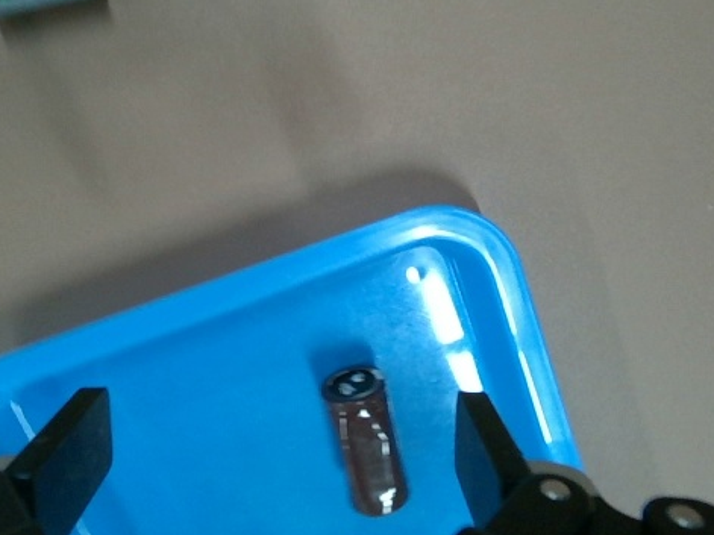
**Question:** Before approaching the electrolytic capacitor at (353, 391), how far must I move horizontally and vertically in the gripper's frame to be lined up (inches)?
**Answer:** 1.0 in right; 1.2 in down.

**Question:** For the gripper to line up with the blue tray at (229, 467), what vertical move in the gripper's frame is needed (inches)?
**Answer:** 3.1 in down.

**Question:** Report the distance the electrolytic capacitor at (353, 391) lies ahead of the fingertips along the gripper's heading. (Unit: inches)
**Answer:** 3.7 in.

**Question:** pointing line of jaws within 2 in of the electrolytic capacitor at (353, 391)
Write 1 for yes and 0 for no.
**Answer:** 1

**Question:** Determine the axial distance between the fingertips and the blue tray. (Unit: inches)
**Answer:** 4.6 in.

